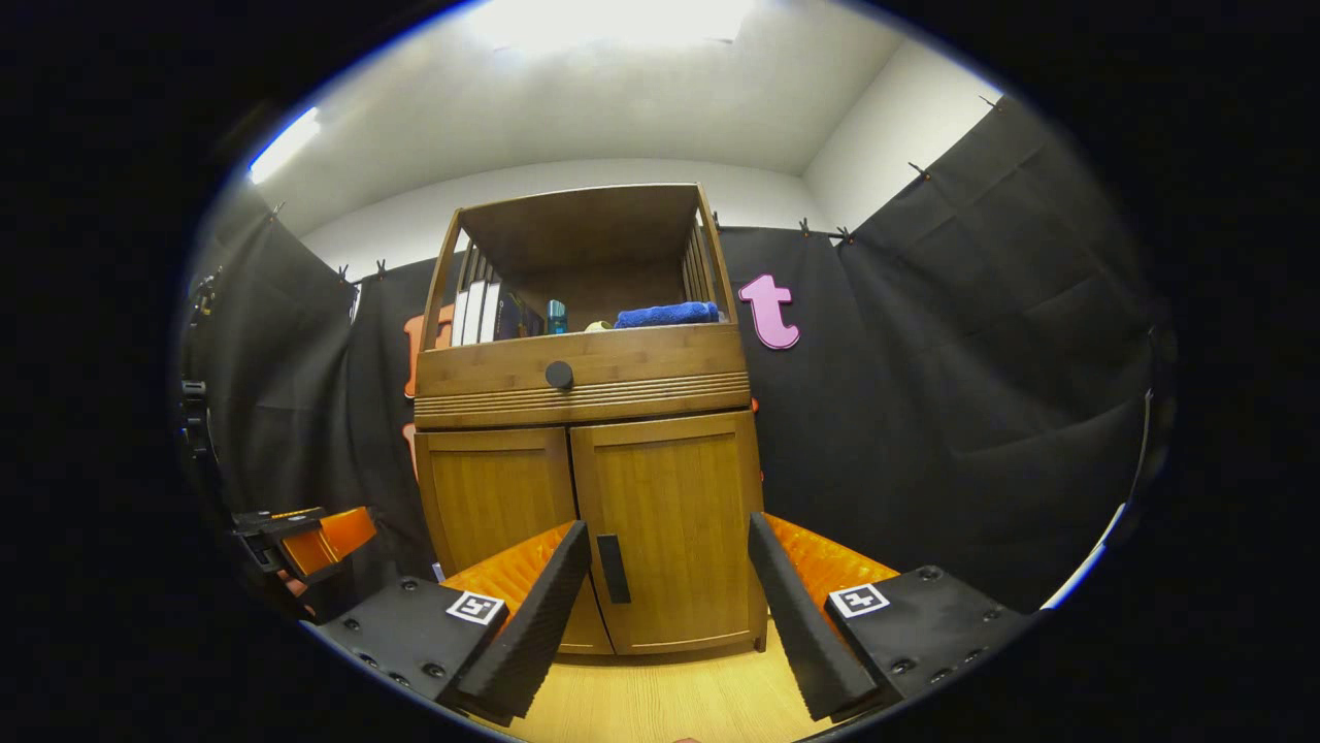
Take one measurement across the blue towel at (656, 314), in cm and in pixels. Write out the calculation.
Actual span ≈ 18.7 cm
Opposite edges: (617, 318), (719, 310)
Span in pixels = √((719 - 617)² + (318 - 310)²) = 102 px
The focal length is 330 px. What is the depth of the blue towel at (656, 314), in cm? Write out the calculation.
Depth = focal length × actual span / span in pixels = 330 × 18.7 / 102 = 60.5 cm
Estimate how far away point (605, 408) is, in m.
0.490
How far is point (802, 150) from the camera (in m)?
1.770
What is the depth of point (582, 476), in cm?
46.9
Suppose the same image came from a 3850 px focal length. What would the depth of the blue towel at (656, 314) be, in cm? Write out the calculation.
Depth = focal length × actual span / span in pixels = 3850 × 18.7 / 102 = 705.8 cm
